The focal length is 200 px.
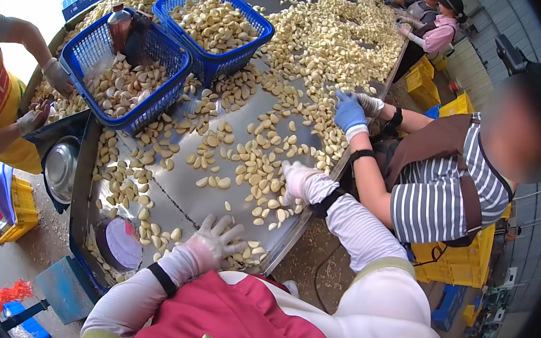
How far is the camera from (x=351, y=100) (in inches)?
20.72

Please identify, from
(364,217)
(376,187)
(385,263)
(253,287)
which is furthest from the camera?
(376,187)

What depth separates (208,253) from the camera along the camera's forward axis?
385 millimetres

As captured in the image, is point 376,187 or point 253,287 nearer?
point 253,287

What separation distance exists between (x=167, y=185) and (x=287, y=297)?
1.209 feet

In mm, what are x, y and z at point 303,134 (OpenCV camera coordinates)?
(104, -105, 619)

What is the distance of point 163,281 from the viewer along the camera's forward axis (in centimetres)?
29.2

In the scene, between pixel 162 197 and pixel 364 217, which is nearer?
pixel 364 217

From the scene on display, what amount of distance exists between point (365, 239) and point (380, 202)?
0.416 ft

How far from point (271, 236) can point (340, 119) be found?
1.199 feet

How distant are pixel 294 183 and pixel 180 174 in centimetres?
27.3

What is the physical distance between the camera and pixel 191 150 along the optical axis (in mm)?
486

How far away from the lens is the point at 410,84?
232.4 centimetres

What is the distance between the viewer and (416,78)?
220.5cm

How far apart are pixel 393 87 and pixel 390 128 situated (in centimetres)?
231.2

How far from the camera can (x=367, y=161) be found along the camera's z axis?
0.45 m

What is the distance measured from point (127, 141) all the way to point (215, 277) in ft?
1.32

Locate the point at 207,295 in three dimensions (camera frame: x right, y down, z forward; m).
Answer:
(-0.089, 0.187, 0.248)

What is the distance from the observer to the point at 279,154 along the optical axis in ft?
1.85

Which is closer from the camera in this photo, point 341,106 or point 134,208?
point 134,208

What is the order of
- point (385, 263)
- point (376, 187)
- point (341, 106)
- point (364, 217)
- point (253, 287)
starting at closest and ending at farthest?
point (253, 287) < point (385, 263) < point (364, 217) < point (376, 187) < point (341, 106)

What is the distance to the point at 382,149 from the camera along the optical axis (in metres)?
0.53

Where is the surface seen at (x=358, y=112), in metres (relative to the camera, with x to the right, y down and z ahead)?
(0.244, -0.154, 0.508)
